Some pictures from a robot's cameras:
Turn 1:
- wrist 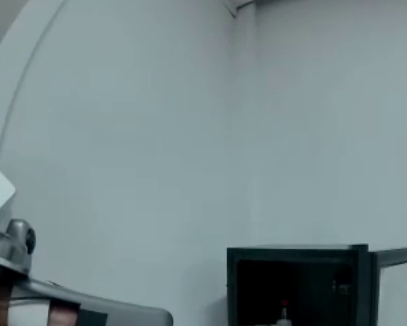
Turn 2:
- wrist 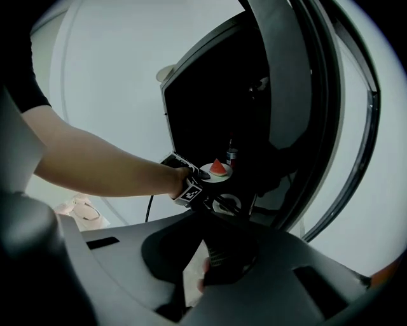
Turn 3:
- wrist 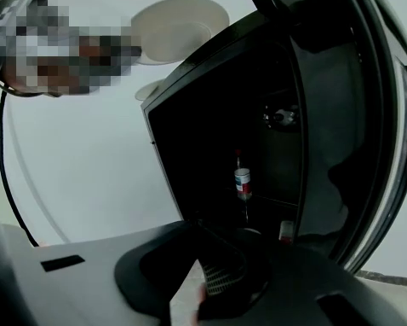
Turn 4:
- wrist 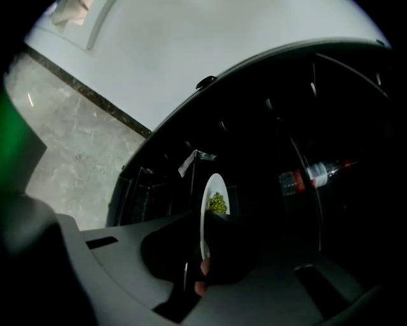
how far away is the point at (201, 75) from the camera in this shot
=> approximately 11.2 in
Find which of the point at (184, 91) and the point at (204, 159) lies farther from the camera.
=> the point at (184, 91)
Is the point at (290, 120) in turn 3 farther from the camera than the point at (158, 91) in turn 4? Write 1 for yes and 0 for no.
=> 0
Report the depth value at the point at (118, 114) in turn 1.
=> approximately 28.8 in
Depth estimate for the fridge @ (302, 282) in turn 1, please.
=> approximately 24.2 in
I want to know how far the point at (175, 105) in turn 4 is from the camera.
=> approximately 15.5 in
